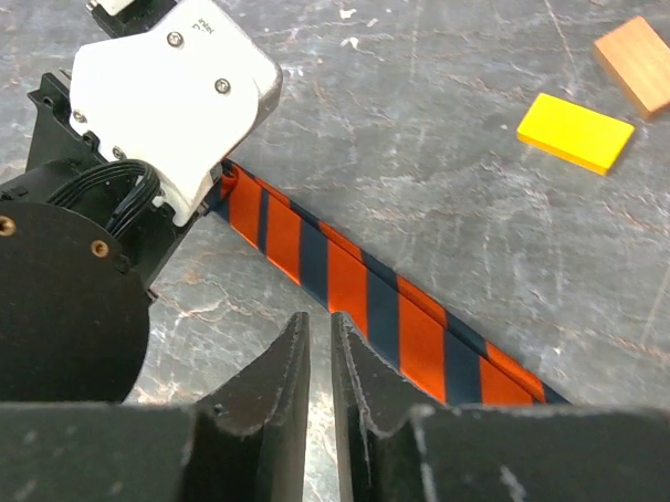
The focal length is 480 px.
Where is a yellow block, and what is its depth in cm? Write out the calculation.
Location: (563, 127)
Endpoints: (527, 113), (619, 151)
Span in pixels = sqrt((619 - 527)^2 + (151 - 113)^2) = 100 px
Actual span: about 5.0 cm
Distance = focal length * actual span / span in pixels = 480 * 5.0 / 100 = 24.0 cm
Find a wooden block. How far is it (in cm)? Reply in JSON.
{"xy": [638, 60], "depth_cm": 24.3}
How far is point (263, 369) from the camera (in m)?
0.10
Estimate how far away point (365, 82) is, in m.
0.32
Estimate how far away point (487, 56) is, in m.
0.29
